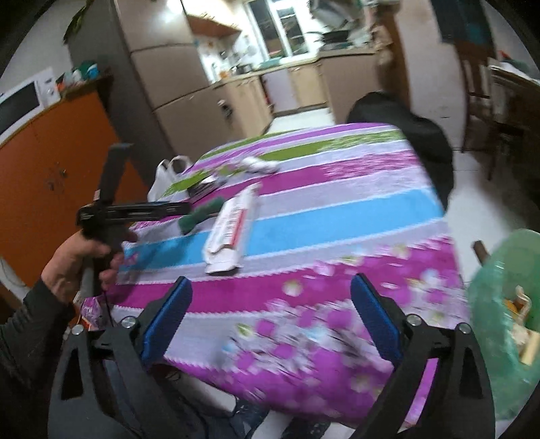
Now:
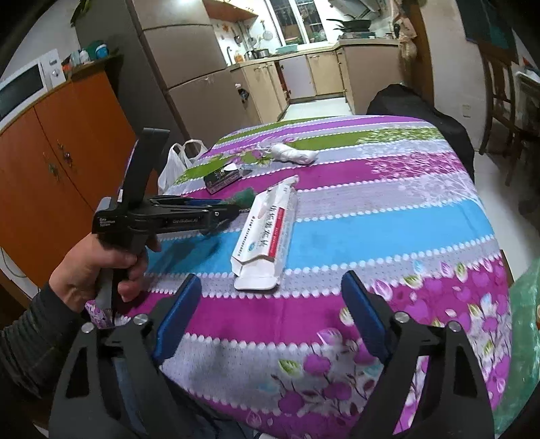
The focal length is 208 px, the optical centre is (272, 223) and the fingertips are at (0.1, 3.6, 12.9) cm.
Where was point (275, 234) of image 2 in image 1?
[237, 229]
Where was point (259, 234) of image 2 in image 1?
[225, 230]
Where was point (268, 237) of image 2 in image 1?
[231, 231]
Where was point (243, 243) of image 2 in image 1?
[213, 239]
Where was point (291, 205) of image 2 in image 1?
[252, 206]
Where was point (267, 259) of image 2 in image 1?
[230, 248]
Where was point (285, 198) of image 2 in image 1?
[247, 201]
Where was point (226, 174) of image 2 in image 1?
[204, 185]
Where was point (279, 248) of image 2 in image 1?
[241, 239]
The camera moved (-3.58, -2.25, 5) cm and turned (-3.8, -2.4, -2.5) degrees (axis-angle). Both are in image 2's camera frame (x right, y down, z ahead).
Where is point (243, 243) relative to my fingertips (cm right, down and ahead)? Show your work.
In image 1: (213, 239)
Lens distortion: too large to triangulate
Depth by eye ≈ 21.7 cm
Right of the camera = (x - centre x) · depth / focal length = (243 - 272) · 21.7 / 208 = -3.0 cm
Down from the camera = (y - centre y) · depth / focal length = (243 - 223) · 21.7 / 208 = 2.1 cm
Offset = (right, down, depth) - fingertips = (-3.0, 2.1, 21.7) - (0.1, 3.6, 12.9) = (-3.1, -1.5, 8.8) cm
Is that point where the fingertips would close? no
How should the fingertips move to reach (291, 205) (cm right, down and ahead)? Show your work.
In image 1: (252, 206)
Lens distortion: small
Without the rotation = (252, 206) rotated by (3.8, 2.4, 2.5) degrees = (262, 191)
Shift in x = 262 - 291 = -29 px
Pixels from centre = 262 - 272 = -10 px
Depth = (focal length · move right - pixels from centre · move ahead) / shift = (208 · (-3.58) - (-10) · 5) / (-29) = (-744.64 - (-50)) / (-29) = -694.64 / (-29) = 24.0 cm
Right of the camera = (x - centre x) · depth / focal length = (291 - 272) · 24.0 / 208 = 2.2 cm
Down from the camera = (y - centre y) · depth / focal length = (205 - 223) · 24.0 / 208 = -2.1 cm
Offset = (right, down, depth) - fingertips = (2.2, -2.1, 24.0) - (0.1, 3.6, 12.9) = (2.1, -5.7, 11.1) cm
Is that point where the fingertips would close? no
